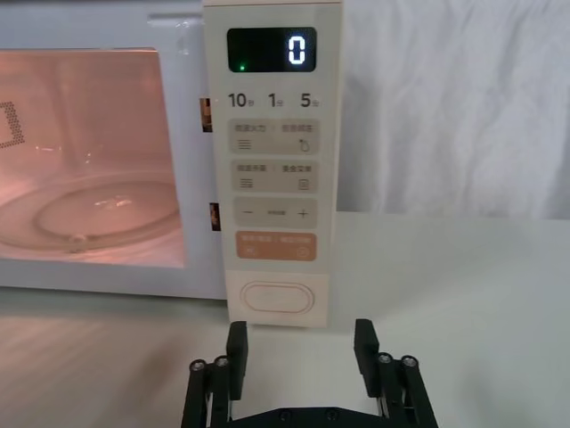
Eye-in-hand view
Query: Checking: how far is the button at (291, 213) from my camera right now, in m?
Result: Around 0.24 m.
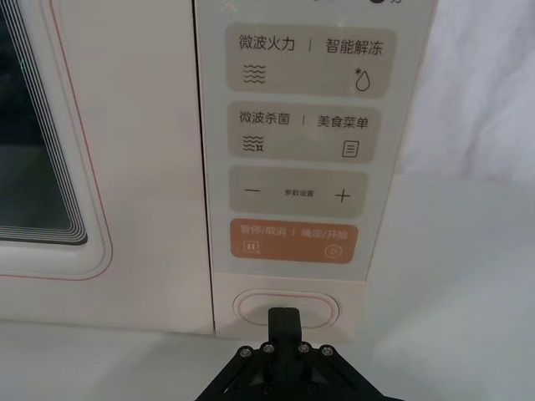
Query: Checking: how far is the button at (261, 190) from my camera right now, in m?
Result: Around 0.14 m.
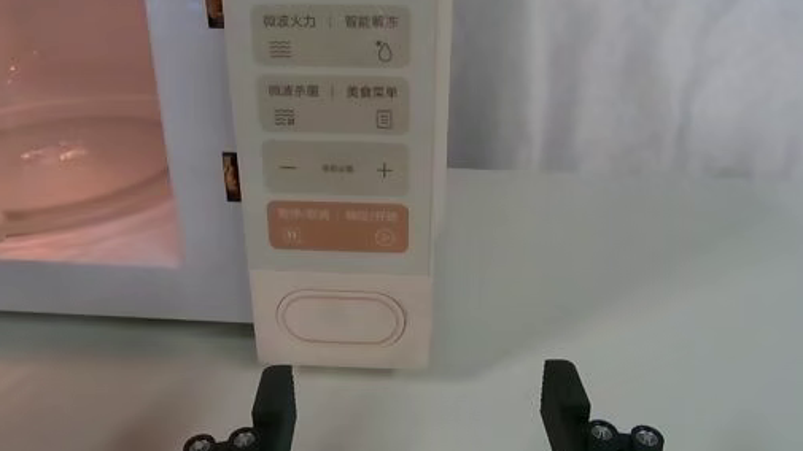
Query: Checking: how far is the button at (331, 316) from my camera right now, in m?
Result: Around 0.28 m.
